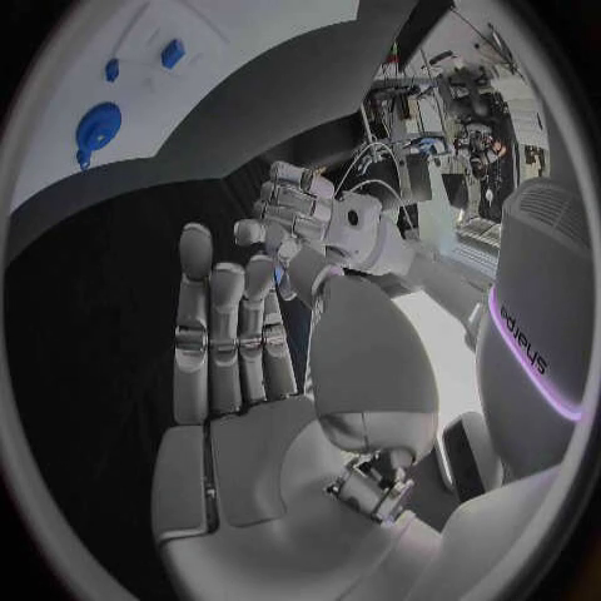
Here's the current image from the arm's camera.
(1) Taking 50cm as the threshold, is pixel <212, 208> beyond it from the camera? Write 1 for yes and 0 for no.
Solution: 1
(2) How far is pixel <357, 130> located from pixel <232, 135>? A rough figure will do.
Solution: approx. 114cm
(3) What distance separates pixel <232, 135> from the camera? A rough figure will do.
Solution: approx. 34cm
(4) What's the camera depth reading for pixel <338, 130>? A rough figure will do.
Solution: approx. 101cm
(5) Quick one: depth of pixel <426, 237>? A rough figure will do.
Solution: approx. 212cm
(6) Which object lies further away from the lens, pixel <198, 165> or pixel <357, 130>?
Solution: pixel <357, 130>
